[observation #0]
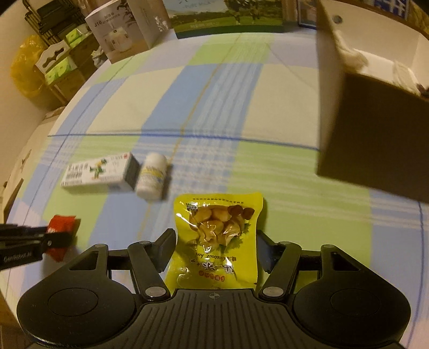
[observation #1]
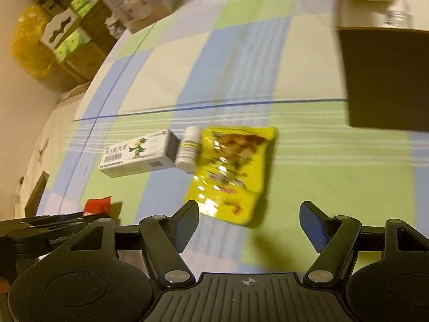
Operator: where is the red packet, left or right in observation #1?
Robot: left
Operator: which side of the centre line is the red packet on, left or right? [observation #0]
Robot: left
